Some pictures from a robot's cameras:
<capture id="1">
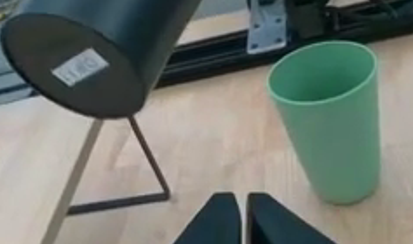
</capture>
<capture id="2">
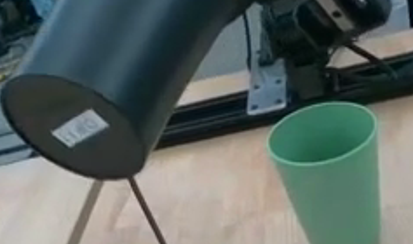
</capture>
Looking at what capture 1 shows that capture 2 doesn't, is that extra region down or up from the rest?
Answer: down
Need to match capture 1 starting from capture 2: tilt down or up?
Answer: down
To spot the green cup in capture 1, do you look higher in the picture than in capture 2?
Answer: yes
